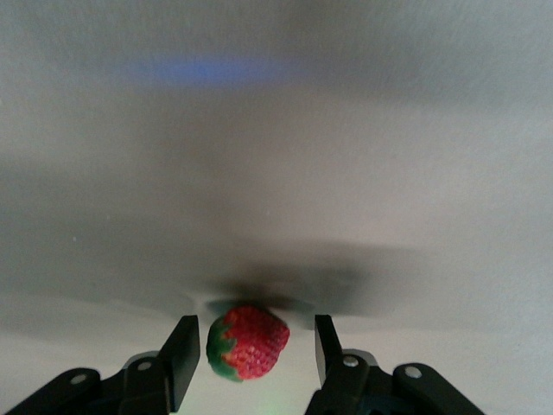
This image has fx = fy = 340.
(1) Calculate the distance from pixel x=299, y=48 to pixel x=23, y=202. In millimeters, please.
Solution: ~118 mm
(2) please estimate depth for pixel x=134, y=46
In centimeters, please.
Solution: ~9.0 cm
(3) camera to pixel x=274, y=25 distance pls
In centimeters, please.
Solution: ~8.4 cm
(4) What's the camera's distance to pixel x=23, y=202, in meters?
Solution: ~0.128 m
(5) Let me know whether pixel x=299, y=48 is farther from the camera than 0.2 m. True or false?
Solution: false
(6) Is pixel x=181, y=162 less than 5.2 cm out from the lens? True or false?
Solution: false
